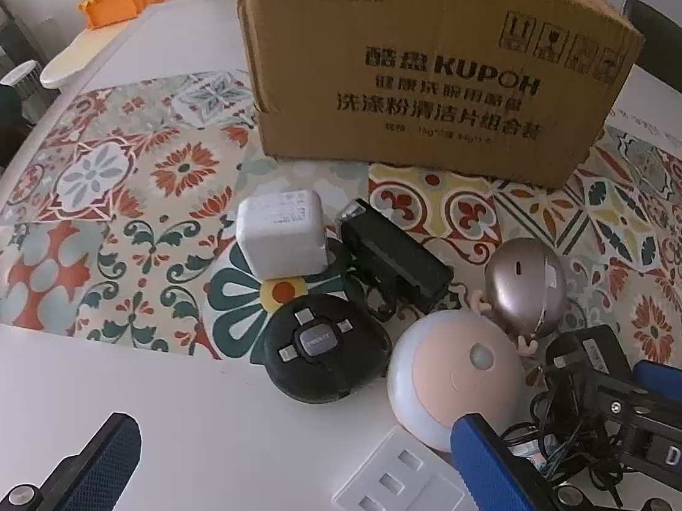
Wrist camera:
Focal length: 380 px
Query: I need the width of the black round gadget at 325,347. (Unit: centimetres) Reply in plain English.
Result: The physical width of the black round gadget at 325,347 comes out to 5.7 cm.
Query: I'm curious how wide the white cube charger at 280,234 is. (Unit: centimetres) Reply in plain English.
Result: From the image, the width of the white cube charger at 280,234 is estimated at 4.3 cm.
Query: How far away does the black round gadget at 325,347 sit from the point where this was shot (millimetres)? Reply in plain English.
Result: The range from the camera to the black round gadget at 325,347 is 172 mm.
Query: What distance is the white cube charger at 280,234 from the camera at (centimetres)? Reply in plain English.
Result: The camera is separated from the white cube charger at 280,234 by 17.9 cm.
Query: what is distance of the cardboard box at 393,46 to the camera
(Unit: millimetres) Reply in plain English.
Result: The camera sees the cardboard box at 393,46 at a depth of 156 mm.
